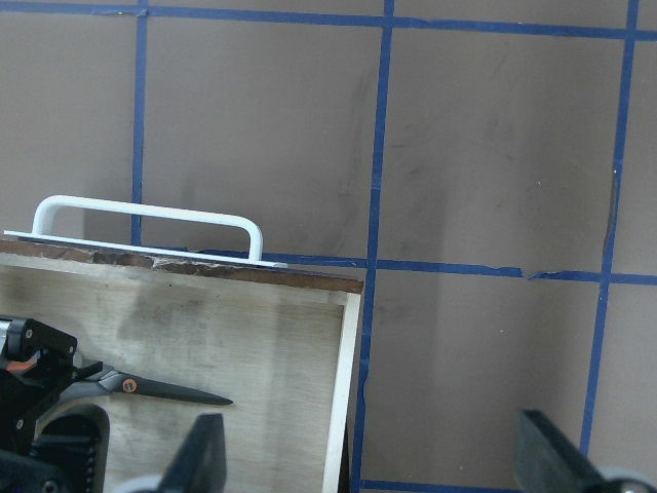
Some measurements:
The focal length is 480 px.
Prompt: Is point column 350, row 323 nearer than 200 mm to the camera or not? Write 1 for yes and 0 for no.
Response: 0

Prompt: Point column 244, row 476 is how far from the camera? No need to be exact. Reply in plain English.
Response: The image puts point column 244, row 476 at a depth of 379 mm.

Prompt: Is point column 269, row 468 or is point column 260, row 191 the farther one from the camera? Reply in plain English.
Response: Depth comparison of point column 269, row 468 and point column 260, row 191: the farther is point column 260, row 191.

Prompt: Please determine how far apart point column 294, row 247 and point column 260, row 191 are. No need to be exact. Reply in plain English.
Response: The 3D distance between point column 294, row 247 and point column 260, row 191 comes to 66 mm.

Prompt: I want to know how far point column 294, row 247 is from the camera. No need to be exact. Reply in plain English.
Response: Point column 294, row 247 appears at a camera distance of 488 mm.

